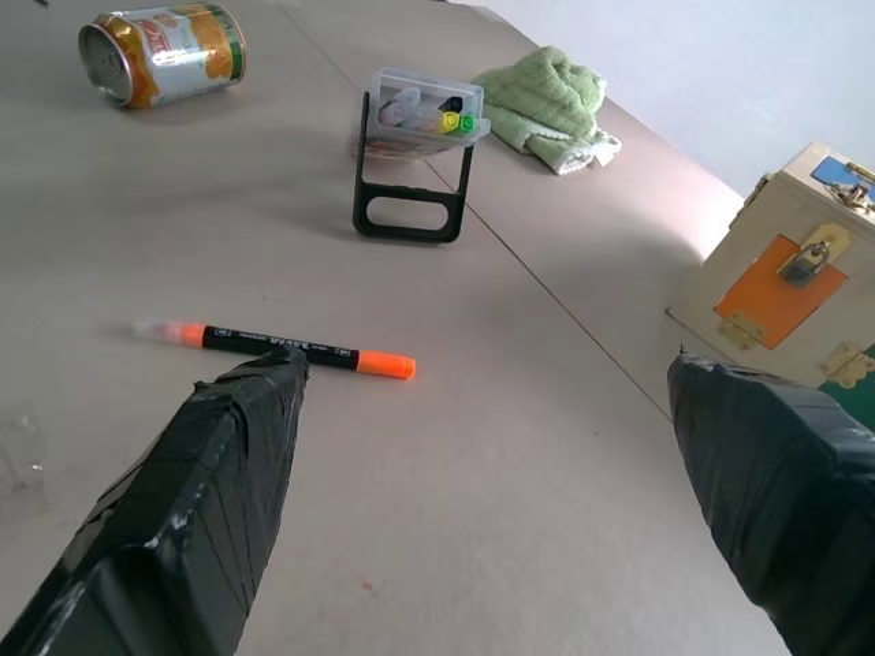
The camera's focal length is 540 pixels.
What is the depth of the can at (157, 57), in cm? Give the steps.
Real span ≈ 11.1 cm
Endpoints: (82, 65), (245, 48)
Span in the image = √((245 − 82)² + (65 − 48)²) = 164 px
Depth = focal length × real span ÷ span in the image = 540 × 11.1 ÷ 164 = 36.5 cm
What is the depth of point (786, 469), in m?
0.066
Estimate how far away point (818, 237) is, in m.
0.302
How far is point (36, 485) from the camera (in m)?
0.190
